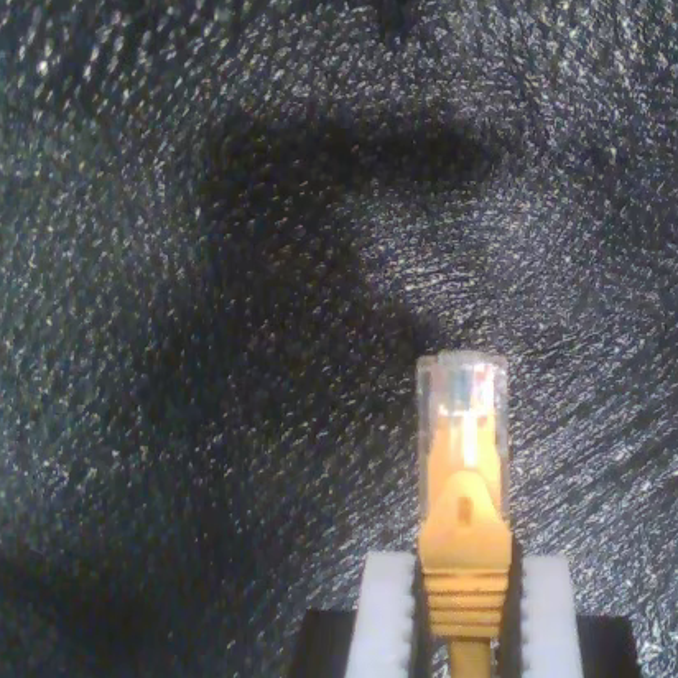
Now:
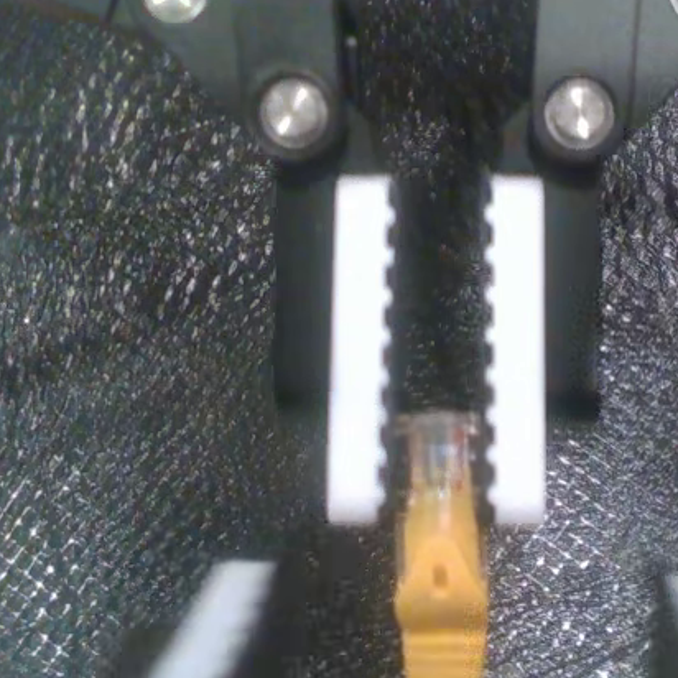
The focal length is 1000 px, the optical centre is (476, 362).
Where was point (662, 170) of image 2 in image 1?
out of view
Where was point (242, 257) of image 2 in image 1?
[172, 13]
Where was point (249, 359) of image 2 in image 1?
[187, 125]
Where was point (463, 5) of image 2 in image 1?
out of view
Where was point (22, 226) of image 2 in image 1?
out of view
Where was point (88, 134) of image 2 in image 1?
out of view
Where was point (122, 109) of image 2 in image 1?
out of view
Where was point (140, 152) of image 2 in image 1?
out of view
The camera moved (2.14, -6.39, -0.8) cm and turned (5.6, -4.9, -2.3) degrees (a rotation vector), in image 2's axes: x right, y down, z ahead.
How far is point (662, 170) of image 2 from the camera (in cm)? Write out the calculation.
In image 1: out of view, so can't triangulate
Depth by eye ≈ 47.6 cm
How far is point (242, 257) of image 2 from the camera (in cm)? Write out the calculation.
In image 1: (172, 13)
Lens distortion: small
With the camera's turn undone = (172, 13) rotated by (-5.6, 4.9, 2.3) degrees = (282, 116)
Disparity in y = 116 − 257 = -141 px
Pixels from centre = 116 − 362 = -246 px
Depth = (focal length × move down − pixels from centre × move ahead) ÷ disparity = (1000 × (-6.39) − (-246) × (-0.8)) ÷ (-141) = (-6390 − 196.8) ÷ (-141) = -6586.8 ÷ (-141) = 46.7 cm
